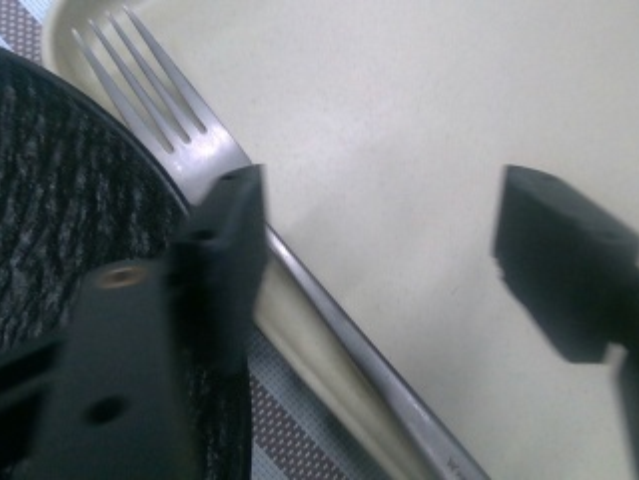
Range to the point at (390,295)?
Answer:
Approx. 13.5 centimetres
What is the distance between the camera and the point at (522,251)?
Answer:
Approx. 9.4 centimetres
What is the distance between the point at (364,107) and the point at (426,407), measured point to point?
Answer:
Approx. 10.1 centimetres
